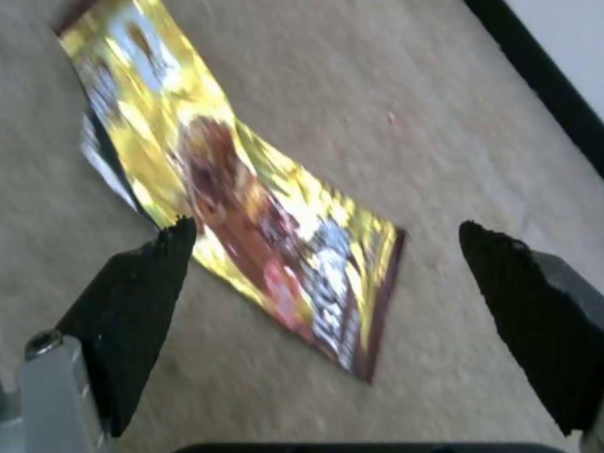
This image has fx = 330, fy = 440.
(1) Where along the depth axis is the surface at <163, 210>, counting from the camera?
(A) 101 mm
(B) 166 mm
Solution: B
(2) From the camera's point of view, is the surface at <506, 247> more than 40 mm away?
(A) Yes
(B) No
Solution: A
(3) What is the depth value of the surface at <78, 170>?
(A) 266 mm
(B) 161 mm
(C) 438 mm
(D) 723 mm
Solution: B
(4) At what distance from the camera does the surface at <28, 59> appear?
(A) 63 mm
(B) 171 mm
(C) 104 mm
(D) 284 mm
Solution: B
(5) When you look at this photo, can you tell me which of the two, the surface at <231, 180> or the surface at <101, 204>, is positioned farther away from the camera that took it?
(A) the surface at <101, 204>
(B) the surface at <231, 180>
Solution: B
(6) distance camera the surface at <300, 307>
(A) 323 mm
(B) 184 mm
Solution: B
